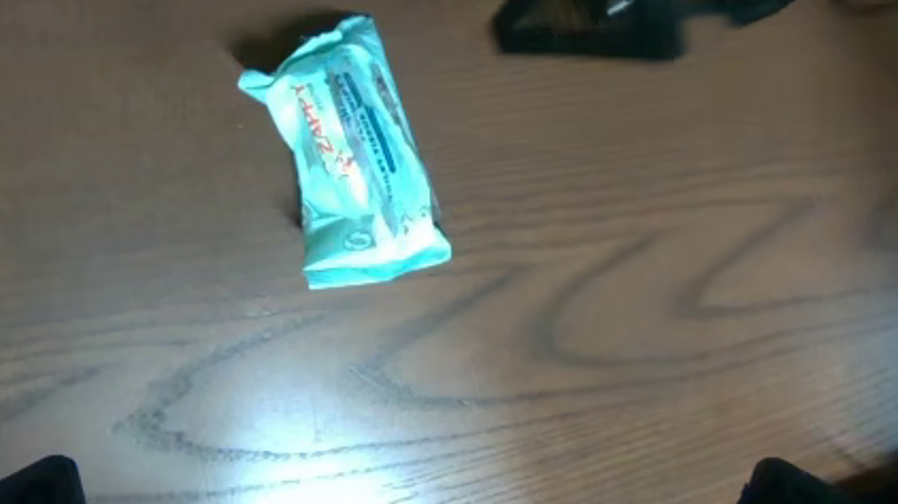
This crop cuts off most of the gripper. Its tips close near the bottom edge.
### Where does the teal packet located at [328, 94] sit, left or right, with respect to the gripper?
For the teal packet located at [328, 94], it's left.

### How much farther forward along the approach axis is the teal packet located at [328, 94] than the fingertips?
0.229 m from the fingertips.

